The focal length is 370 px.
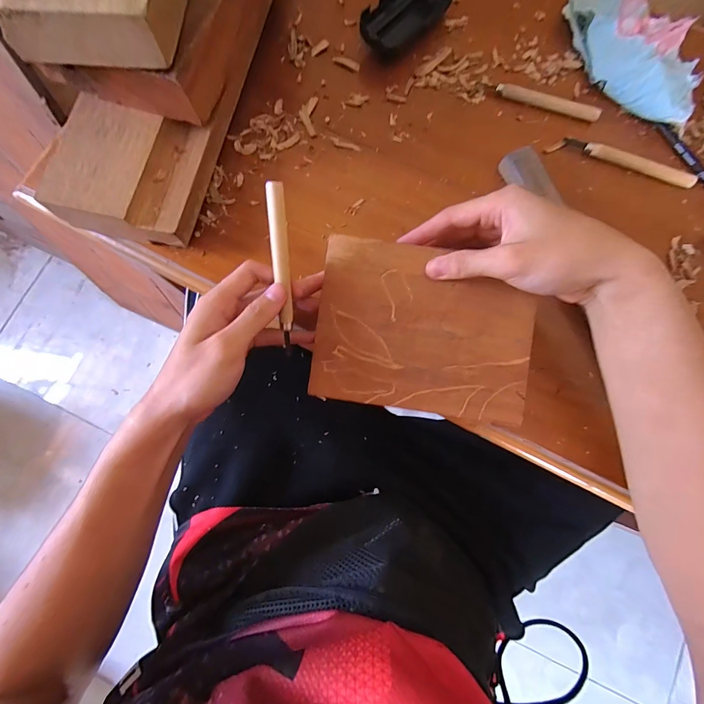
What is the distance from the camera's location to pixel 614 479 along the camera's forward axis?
0.995ft

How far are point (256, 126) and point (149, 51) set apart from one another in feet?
0.394

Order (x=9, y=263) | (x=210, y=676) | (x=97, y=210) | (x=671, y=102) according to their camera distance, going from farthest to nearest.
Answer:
(x=9, y=263) > (x=671, y=102) > (x=97, y=210) > (x=210, y=676)

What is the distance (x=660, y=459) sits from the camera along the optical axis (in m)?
0.243

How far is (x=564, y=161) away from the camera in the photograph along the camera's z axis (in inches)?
14.42

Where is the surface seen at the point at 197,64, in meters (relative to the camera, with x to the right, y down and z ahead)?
(-0.122, -0.227, 0.291)

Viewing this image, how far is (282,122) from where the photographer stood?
0.374 metres

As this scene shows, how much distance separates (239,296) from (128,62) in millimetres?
194

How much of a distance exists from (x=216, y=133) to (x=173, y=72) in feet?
0.221

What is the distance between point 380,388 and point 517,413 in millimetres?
110

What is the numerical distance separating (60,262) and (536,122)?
4.166 ft

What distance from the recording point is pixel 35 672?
25.7cm

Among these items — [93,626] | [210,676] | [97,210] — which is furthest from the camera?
[97,210]

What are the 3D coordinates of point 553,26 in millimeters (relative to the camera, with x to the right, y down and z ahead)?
(211, -342, 386)

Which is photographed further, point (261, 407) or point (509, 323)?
point (261, 407)

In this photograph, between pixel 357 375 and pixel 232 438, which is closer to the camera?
pixel 357 375

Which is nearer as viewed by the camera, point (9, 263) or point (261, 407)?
point (261, 407)

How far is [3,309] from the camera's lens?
108.1 centimetres

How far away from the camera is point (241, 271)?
10.78 inches

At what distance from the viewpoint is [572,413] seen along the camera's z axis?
1.057 ft

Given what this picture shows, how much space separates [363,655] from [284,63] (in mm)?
518

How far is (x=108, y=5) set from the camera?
9.61 inches

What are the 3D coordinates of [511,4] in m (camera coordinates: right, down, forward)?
(0.173, -0.377, 0.398)
